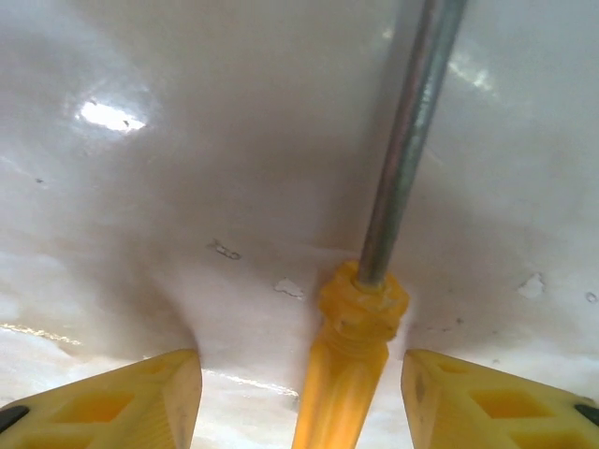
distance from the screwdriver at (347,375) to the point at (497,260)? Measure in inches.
Around 1.6 in
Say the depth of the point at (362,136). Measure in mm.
Around 61 mm
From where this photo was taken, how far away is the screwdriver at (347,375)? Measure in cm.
Around 8.0 cm
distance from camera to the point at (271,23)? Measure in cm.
Around 5.1 cm
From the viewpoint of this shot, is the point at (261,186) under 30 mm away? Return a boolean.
False
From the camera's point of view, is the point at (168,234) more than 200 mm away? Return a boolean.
False
